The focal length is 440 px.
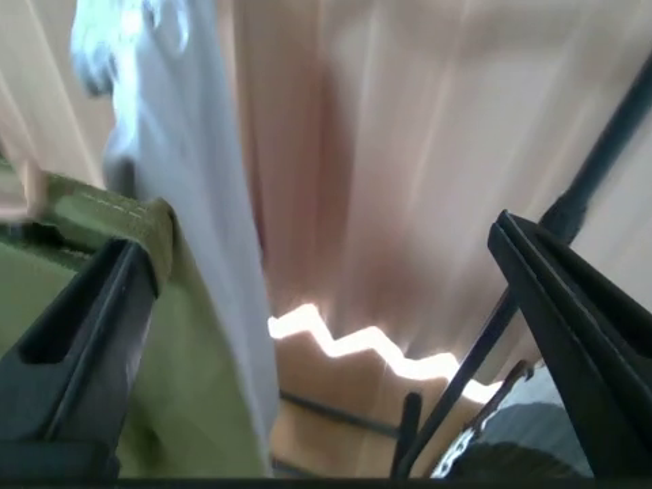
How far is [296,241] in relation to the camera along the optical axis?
87.2 centimetres

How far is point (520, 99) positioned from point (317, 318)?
682mm

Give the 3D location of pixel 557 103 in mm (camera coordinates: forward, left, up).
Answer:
(547, -279, 169)

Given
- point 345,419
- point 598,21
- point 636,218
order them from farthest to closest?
point 345,419
point 636,218
point 598,21

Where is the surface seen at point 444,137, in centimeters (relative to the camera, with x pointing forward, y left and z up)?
(62.1, -16.4, 14.7)

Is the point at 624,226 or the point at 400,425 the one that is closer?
the point at 624,226

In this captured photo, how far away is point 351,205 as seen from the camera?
0.763 m

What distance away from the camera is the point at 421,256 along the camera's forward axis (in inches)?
32.23

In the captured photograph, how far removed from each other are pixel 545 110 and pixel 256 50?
374 millimetres

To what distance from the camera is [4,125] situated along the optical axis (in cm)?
84.2

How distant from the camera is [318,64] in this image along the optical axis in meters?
0.576

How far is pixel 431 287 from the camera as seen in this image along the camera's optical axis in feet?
2.880

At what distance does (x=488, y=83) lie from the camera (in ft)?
1.804

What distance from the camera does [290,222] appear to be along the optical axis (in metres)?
0.833

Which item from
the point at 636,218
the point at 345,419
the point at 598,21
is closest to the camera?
the point at 598,21

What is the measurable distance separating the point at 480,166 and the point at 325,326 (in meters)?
0.588

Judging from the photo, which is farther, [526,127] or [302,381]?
[302,381]

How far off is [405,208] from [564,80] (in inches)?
11.41

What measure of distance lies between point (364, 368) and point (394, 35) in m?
0.758

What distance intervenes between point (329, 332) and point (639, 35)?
0.825m

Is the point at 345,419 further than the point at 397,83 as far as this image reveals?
Yes

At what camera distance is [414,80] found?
56.6cm

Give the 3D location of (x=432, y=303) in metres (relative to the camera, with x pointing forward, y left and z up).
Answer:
(0.916, -0.217, -0.122)
